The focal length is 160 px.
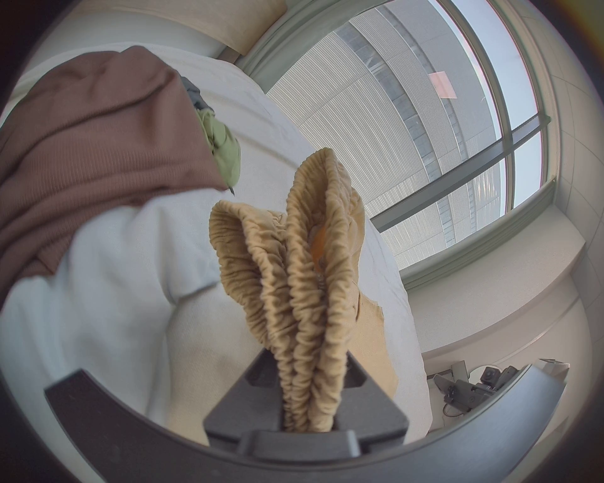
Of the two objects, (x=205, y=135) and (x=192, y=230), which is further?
(x=205, y=135)

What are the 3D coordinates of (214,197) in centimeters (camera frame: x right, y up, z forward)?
(-8.5, 4.4, 14.4)

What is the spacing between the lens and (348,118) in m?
0.87

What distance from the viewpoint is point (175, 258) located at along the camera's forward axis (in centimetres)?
9.2

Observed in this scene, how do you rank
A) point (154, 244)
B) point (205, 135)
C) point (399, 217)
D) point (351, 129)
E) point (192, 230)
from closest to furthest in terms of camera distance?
1. point (154, 244)
2. point (192, 230)
3. point (205, 135)
4. point (351, 129)
5. point (399, 217)

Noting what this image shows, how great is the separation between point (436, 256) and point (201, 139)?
1.95 m

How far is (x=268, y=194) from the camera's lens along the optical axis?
28.0 cm

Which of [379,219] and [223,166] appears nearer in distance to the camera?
[223,166]

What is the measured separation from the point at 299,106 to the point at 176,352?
1199 millimetres

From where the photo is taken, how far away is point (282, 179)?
1.130 ft

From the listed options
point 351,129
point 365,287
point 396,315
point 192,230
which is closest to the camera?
point 192,230

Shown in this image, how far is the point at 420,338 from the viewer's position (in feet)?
4.46

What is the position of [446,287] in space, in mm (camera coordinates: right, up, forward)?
(1633, -515, 1429)

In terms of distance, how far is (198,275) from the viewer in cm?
10.8

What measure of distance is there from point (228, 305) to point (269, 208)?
17.0cm

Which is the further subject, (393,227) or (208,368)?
(393,227)

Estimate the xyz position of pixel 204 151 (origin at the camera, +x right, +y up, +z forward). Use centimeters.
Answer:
(-9.9, 9.3, 13.7)

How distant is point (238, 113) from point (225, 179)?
0.30 meters

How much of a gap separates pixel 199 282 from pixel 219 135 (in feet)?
0.58

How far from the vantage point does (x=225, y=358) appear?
0.12 m

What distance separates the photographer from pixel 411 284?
158.6cm

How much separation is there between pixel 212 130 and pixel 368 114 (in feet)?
3.65

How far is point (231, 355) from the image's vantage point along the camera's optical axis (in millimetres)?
120
